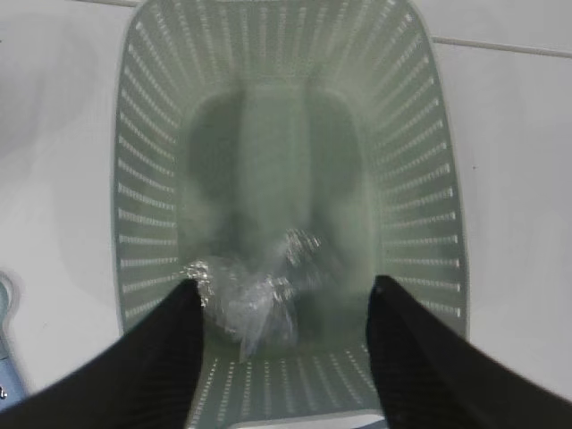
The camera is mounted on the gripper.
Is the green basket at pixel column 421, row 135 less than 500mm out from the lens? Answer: yes
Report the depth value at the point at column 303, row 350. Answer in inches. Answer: It's 10.7in away.
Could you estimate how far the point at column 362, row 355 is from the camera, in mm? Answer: Approximately 259mm.
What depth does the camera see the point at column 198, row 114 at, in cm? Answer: The camera is 29.2cm from the point at column 198, row 114.
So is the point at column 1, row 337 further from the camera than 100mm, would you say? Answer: yes
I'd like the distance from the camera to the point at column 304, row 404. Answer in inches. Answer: The depth is 8.3in.
